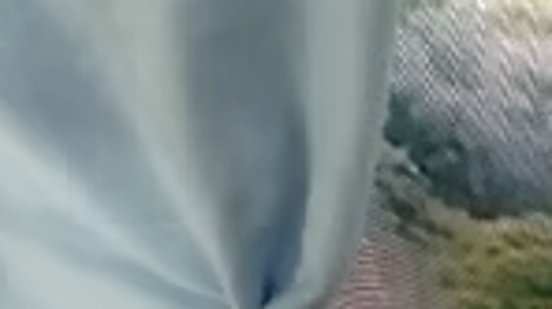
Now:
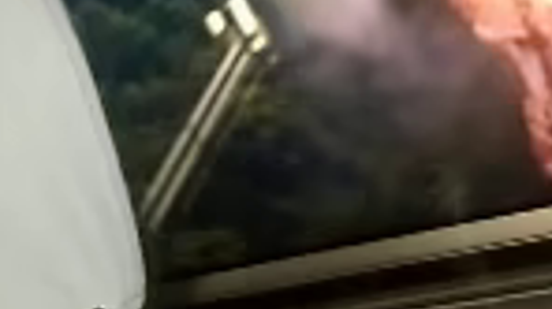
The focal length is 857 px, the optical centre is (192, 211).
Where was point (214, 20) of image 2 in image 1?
out of view
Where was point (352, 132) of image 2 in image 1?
out of view
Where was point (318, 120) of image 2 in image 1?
out of view
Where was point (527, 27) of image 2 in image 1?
out of view
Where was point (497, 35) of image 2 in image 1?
out of view
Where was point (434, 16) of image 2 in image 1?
out of view
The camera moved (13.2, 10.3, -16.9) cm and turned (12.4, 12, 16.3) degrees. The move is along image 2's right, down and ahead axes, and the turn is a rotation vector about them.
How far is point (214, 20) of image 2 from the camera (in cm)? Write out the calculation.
In image 1: out of view, so can't triangulate
Depth by eye ≈ 30.8 cm
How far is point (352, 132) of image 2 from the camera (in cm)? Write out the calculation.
In image 1: out of view, so can't triangulate
Depth by eye ≈ 32.0 cm
